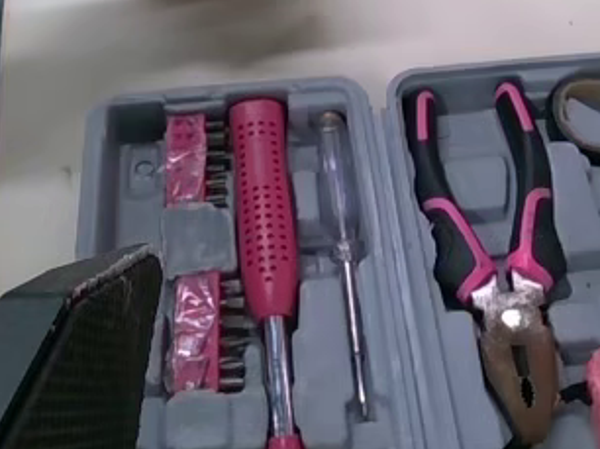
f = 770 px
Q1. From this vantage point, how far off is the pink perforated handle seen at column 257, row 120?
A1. around 33.0 cm

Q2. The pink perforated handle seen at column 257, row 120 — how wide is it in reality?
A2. around 2.3 cm

